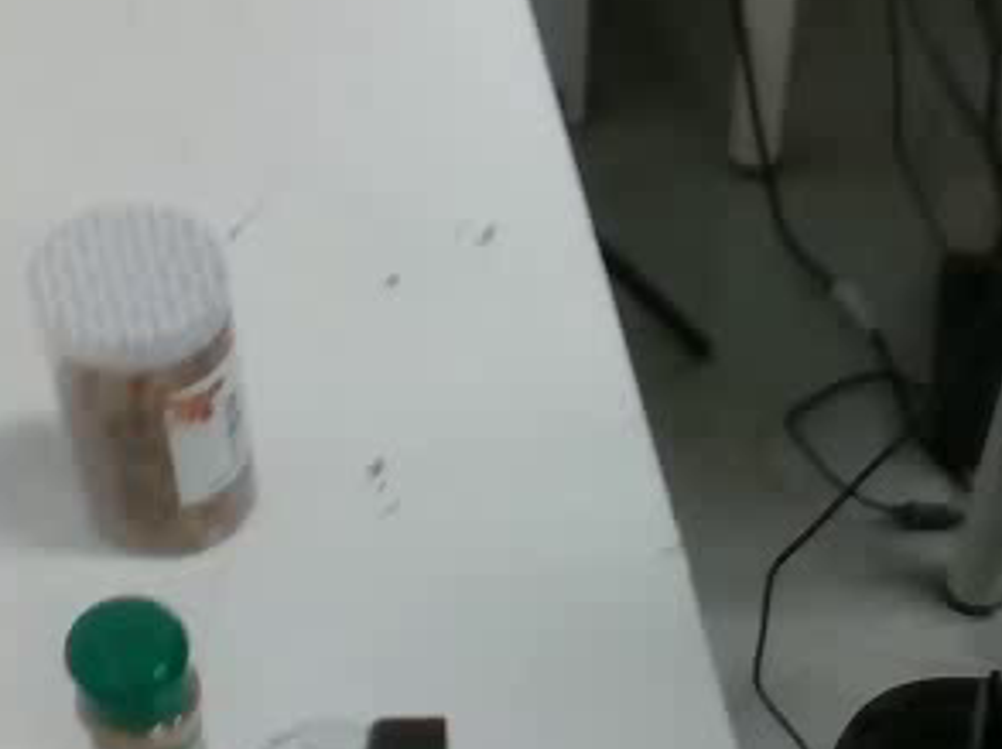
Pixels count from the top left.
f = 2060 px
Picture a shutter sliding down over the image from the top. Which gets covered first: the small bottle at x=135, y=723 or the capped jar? The capped jar
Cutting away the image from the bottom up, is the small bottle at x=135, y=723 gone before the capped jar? Yes
